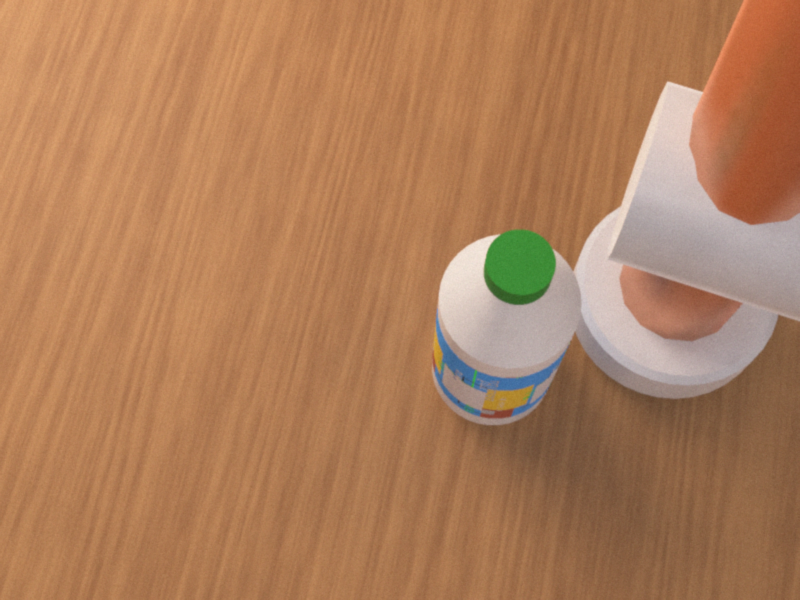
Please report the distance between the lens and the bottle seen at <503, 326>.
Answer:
511 millimetres
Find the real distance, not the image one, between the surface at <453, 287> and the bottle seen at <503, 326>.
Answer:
32 millimetres
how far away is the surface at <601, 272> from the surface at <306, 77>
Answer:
219 millimetres
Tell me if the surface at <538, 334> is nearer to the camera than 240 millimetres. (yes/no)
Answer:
No
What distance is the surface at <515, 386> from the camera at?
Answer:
555 millimetres
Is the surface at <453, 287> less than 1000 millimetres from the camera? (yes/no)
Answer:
Yes
